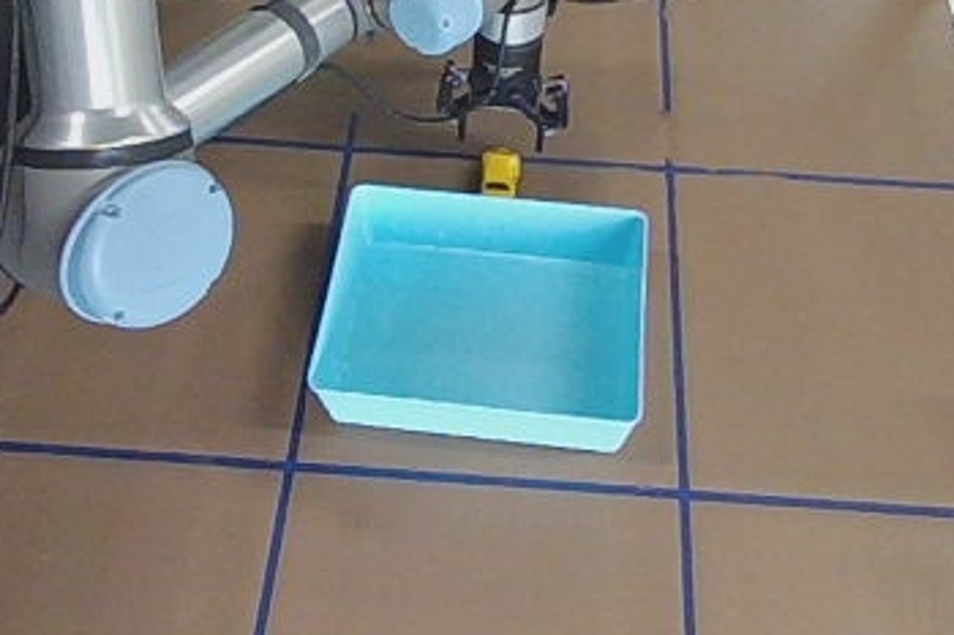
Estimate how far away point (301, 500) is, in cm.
100.5
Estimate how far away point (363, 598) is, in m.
0.953
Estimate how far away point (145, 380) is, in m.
1.078
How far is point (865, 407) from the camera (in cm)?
106.1
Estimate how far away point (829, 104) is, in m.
1.299
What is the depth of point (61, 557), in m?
0.971
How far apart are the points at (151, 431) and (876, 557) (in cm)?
73.6
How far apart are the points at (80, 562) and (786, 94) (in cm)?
97.9
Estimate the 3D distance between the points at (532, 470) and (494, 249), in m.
0.259
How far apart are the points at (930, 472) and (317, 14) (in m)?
0.762
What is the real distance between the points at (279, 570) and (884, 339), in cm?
68.2
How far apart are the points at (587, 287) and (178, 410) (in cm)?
46.2
